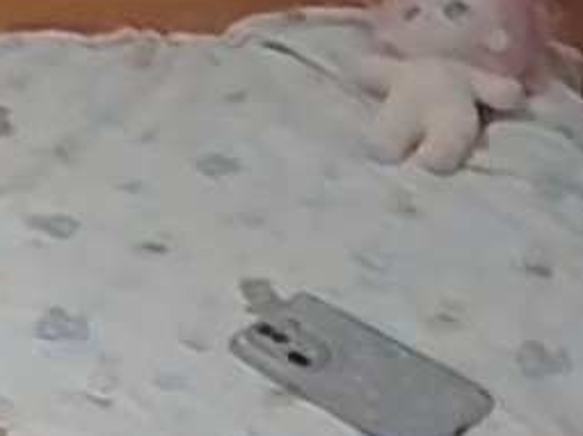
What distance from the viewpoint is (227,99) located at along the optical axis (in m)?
1.271

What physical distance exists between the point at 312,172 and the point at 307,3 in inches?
10.80

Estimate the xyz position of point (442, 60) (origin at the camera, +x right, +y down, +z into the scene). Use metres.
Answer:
(0.131, -0.137, 1.231)

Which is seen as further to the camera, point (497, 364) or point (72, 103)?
point (72, 103)

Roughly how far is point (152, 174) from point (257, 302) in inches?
7.03

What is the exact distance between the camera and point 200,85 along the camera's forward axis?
1274 mm

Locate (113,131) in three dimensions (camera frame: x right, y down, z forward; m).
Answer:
(-0.150, -0.073, 1.196)

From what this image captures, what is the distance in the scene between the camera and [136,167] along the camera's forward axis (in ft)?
3.765

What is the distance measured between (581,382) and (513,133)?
13.68 inches

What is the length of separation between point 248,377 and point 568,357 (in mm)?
219

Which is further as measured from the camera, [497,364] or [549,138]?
[549,138]

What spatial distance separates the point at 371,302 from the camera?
1008 millimetres

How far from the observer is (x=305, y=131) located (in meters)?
1.234

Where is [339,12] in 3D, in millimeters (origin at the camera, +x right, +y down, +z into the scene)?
(46, -196, 1354)

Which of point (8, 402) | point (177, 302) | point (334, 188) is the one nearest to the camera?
point (8, 402)

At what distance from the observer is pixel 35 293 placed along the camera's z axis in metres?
1.000

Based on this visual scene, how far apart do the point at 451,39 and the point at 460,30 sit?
1.2 cm

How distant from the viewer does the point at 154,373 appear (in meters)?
0.919

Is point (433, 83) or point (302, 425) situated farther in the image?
point (433, 83)

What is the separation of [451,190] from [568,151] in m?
0.153

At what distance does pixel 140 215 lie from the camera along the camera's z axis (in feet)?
3.568

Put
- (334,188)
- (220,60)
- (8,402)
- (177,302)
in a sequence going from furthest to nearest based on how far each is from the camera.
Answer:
(220,60) > (334,188) > (177,302) > (8,402)

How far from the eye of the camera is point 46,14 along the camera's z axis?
1406 mm
